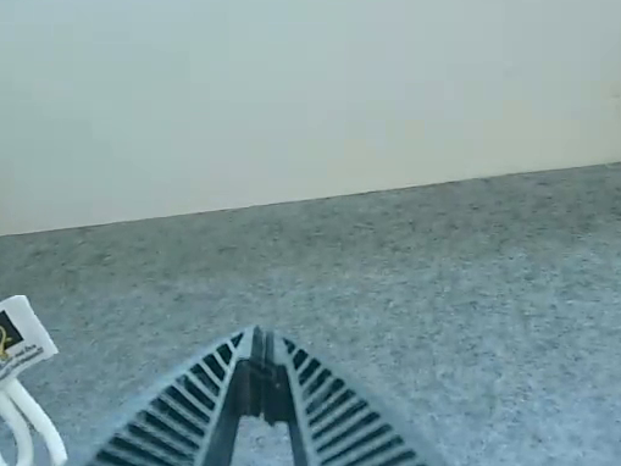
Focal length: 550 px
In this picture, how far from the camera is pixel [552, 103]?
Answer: 0.434 m
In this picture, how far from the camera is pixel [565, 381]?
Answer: 0.282 m
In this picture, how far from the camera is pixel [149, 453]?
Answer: 0.089 m
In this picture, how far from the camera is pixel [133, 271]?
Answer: 0.438 m
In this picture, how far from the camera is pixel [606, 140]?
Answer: 0.445 m
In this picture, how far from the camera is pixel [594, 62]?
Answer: 0.419 m
